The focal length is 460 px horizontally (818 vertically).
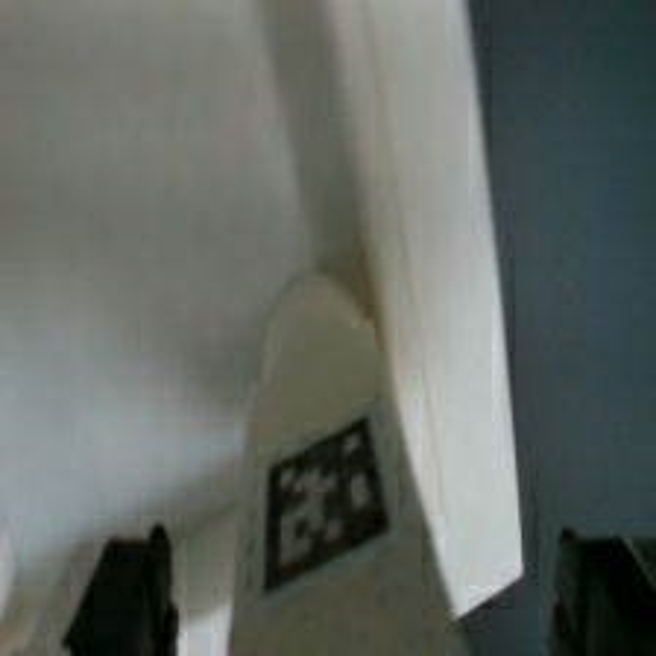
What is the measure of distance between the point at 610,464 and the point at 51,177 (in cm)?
18.5

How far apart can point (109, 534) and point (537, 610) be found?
0.151 m

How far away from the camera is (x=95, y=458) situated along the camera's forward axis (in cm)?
13.7

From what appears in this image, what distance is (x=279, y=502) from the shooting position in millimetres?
82

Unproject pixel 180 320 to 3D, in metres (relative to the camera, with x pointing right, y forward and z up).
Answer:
(-0.044, 0.132, 0.000)

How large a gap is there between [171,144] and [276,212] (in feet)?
0.096

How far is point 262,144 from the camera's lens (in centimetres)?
12.5

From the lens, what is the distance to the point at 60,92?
11.7 cm

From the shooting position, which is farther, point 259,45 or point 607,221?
point 607,221

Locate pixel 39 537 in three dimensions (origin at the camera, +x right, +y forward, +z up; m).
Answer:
(-0.089, 0.140, -0.036)

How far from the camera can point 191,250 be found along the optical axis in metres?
0.128

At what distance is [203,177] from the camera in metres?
0.125

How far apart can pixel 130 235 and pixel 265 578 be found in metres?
0.076

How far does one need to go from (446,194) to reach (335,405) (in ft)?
0.128

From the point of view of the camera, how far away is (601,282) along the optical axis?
15.1cm

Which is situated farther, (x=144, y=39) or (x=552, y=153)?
(x=552, y=153)

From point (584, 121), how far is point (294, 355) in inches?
3.82

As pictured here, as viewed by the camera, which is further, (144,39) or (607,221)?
(607,221)

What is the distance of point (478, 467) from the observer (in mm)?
124

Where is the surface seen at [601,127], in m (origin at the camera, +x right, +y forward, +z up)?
(0.081, 0.140, 0.033)

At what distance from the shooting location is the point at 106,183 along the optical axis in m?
0.122
